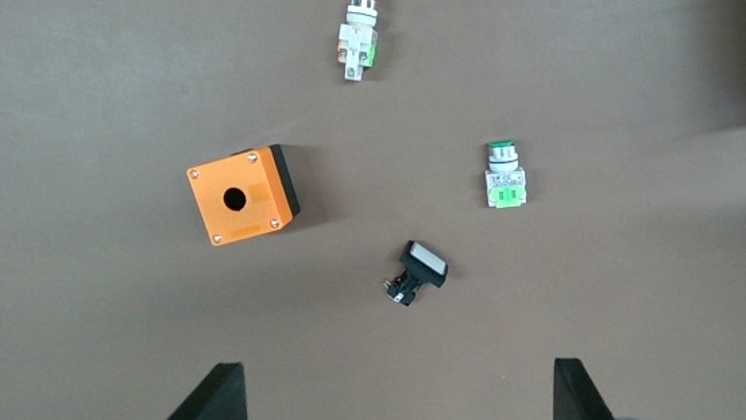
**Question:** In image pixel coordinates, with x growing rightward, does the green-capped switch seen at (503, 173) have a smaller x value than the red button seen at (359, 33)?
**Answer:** No

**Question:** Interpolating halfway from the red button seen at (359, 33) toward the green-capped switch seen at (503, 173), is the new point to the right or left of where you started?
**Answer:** Right

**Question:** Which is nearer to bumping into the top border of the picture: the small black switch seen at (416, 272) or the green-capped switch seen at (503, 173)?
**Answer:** The green-capped switch

